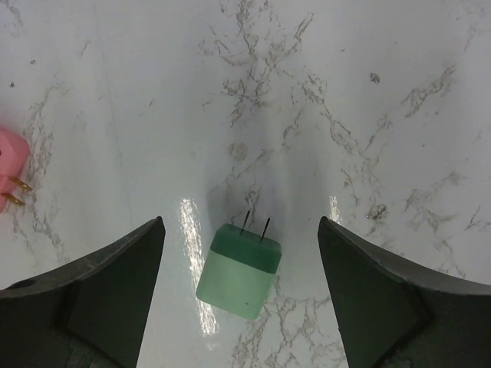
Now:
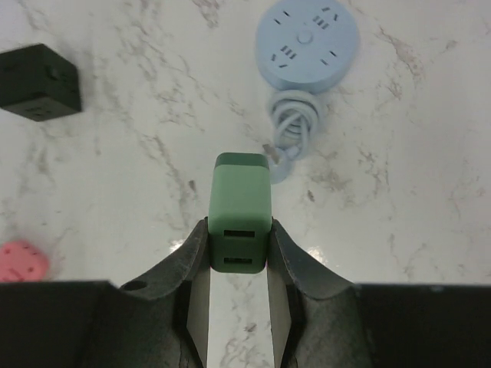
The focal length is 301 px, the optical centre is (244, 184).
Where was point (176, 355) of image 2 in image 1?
on the gripper
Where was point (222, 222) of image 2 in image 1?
moved
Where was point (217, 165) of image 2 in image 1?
moved
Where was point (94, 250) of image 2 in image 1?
[100, 116]
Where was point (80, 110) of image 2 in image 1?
out of view
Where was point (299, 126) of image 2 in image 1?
out of view
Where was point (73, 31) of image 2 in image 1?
out of view
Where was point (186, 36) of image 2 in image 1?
out of view
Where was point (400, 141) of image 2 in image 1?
out of view
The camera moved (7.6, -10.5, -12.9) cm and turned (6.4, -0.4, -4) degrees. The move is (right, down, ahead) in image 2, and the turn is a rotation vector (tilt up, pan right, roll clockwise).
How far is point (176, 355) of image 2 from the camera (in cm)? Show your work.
Match in image 1: it moves with the camera, so can't triangulate
Estimated depth ≈ 6.8 cm
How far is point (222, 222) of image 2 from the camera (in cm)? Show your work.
Match in image 1: it moved, so can't triangulate
Estimated depth ≈ 12.4 cm
